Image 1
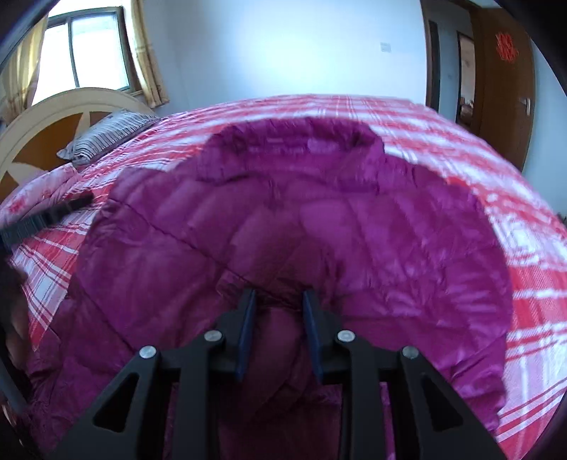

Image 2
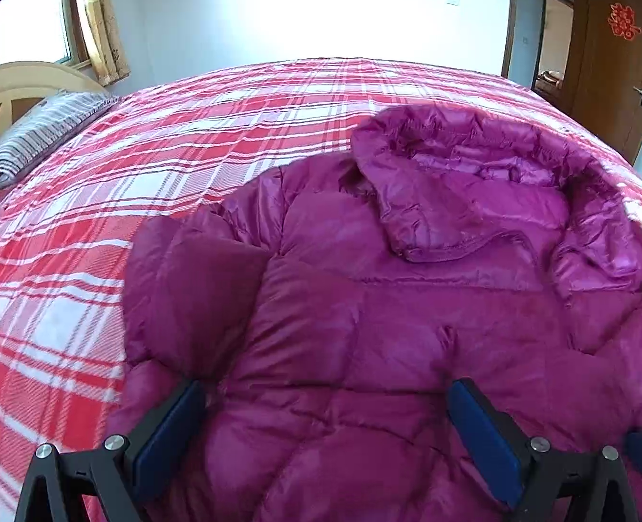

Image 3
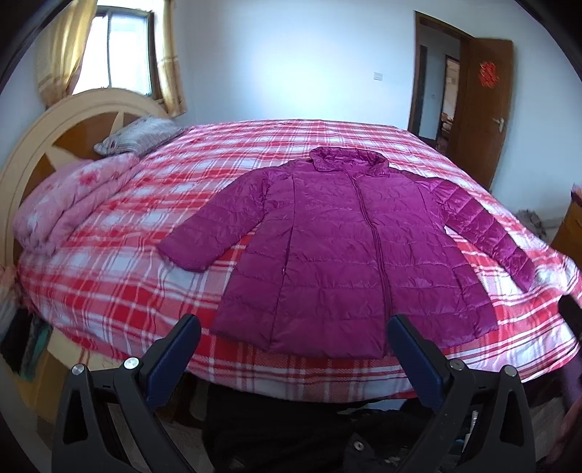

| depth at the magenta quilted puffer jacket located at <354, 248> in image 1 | 144 mm. |
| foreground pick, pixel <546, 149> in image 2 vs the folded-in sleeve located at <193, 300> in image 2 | The folded-in sleeve located at <193, 300> in image 2. |
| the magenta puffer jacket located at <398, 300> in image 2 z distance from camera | 120 mm. |
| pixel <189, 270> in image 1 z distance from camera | 145 mm. |
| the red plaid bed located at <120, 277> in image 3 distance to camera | 330 mm. |
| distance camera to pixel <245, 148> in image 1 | 296 mm. |
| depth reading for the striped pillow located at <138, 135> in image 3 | 929 mm. |
